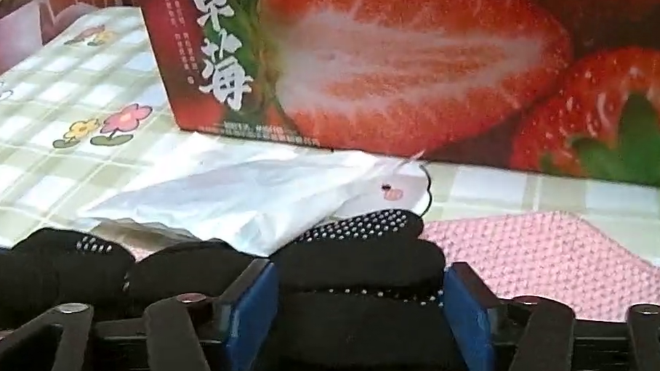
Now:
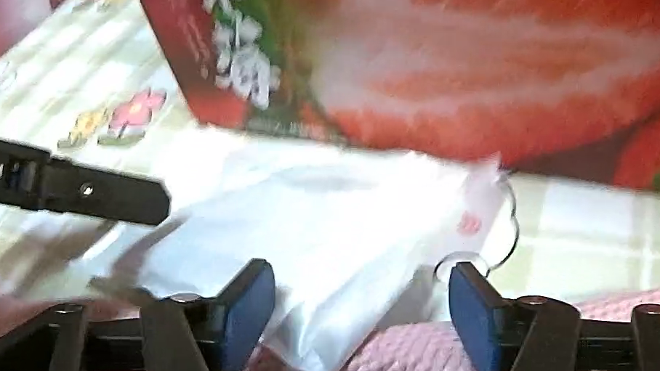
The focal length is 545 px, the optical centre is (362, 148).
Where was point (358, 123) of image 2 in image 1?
[312, 120]
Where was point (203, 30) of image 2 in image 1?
[194, 44]
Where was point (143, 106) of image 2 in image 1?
[132, 116]
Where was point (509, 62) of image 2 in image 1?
[424, 64]
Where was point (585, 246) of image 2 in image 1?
[485, 207]
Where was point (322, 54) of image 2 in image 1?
[286, 63]
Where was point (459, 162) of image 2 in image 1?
[390, 150]
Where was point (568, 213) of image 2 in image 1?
[472, 186]
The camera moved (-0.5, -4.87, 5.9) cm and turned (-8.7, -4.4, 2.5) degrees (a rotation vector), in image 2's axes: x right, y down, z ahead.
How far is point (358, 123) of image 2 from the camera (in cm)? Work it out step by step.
In image 1: (312, 120)
Lens distortion: small
Corrected for the turn = (312, 120) rotated by (8.7, 4.4, -2.5) degrees = (350, 37)
Parallax in y = 37 - 123 = -86 px
Pixels from centre = 37 - 148 = -111 px
Depth = (focal length * move down - pixels from centre * move ahead) / parallax = (545 * (-4.87) - (-111) * 5.9) / (-86) = (-2654.15 - (-654.9)) / (-86) = -1999.25 / (-86) = 23.2 cm
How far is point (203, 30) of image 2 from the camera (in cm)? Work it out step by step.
In image 1: (194, 44)
Lens distortion: too large to triangulate
Depth by eye ≈ 23.9 cm
